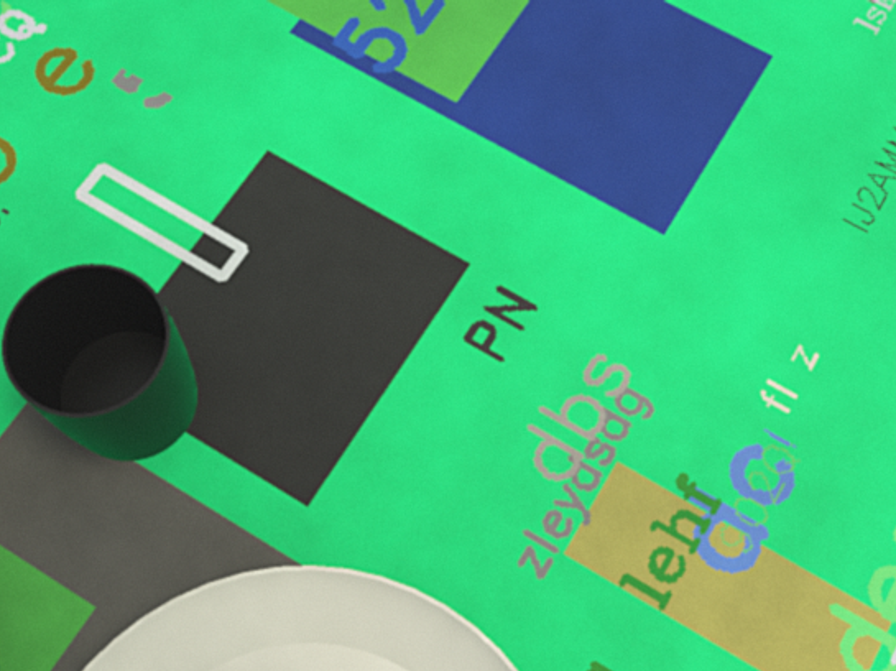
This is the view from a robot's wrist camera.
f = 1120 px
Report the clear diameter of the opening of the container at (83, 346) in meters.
0.042

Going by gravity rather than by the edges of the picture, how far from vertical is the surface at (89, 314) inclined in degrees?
3

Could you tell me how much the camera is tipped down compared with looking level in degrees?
68

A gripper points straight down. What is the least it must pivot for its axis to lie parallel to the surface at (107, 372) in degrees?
90

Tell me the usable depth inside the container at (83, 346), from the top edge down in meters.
0.042

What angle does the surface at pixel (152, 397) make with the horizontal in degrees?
90

